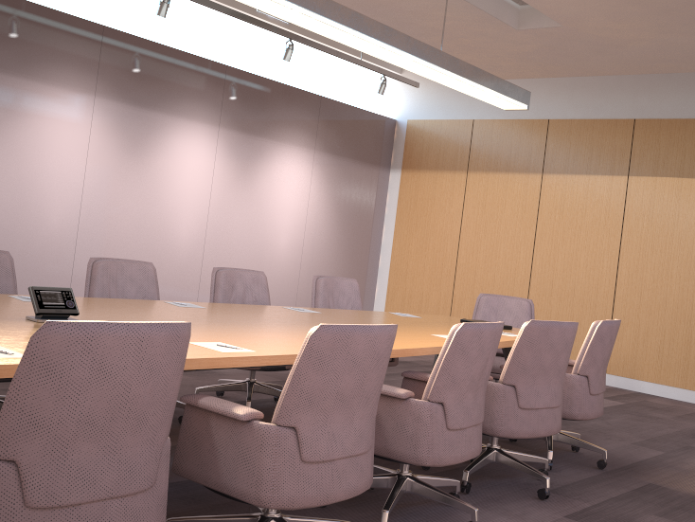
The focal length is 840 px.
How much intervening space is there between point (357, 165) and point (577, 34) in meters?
4.91

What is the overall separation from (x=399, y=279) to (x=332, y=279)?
470cm

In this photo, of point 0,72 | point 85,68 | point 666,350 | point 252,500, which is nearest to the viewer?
point 252,500

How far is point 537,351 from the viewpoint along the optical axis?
14.4ft

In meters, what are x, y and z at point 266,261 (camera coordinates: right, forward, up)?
(-0.96, 10.06, -0.01)

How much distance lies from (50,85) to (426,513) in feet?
18.5

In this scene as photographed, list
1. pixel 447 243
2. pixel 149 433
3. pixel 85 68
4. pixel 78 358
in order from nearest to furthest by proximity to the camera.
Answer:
pixel 78 358 < pixel 149 433 < pixel 85 68 < pixel 447 243

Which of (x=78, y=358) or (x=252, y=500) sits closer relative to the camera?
(x=78, y=358)

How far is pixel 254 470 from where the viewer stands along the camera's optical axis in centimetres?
282

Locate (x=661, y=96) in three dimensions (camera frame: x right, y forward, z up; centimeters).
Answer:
(351, 922, 184)

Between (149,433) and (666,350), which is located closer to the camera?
(149,433)

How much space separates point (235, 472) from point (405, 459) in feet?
3.21

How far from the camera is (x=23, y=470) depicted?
211 cm

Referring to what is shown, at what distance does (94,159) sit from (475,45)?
3.80 m

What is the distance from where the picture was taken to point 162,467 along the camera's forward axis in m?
2.46

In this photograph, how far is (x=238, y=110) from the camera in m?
9.48

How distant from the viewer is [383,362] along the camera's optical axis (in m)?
3.06

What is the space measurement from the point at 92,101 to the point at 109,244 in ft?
4.61

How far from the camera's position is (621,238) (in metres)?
9.43

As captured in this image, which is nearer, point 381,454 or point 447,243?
point 381,454

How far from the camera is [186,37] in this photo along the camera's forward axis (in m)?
9.24

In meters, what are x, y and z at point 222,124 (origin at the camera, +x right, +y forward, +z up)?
(-1.38, 9.34, 1.52)

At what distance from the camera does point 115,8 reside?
8.56 m
